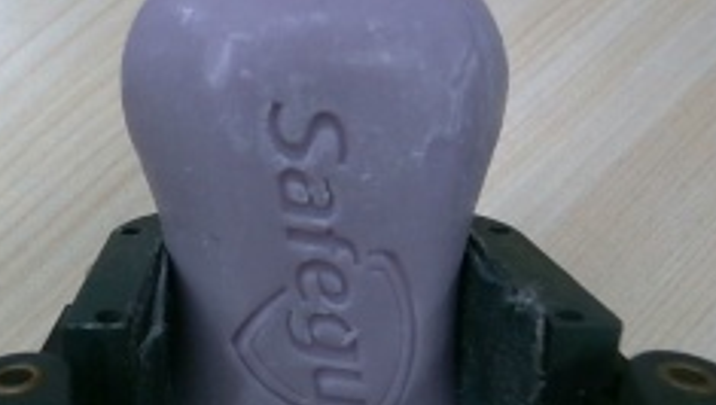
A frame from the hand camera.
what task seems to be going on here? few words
Gripping a bar of soap
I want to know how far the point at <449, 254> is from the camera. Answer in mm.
78
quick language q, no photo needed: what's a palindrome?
A palindrome is a word or phrase that reads the same forwards and backwards, like "level".
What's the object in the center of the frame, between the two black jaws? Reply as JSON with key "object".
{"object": "bar of soap"}
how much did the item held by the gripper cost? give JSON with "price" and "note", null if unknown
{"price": null, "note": "can't tell the price from the photo"}
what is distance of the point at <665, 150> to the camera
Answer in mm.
214
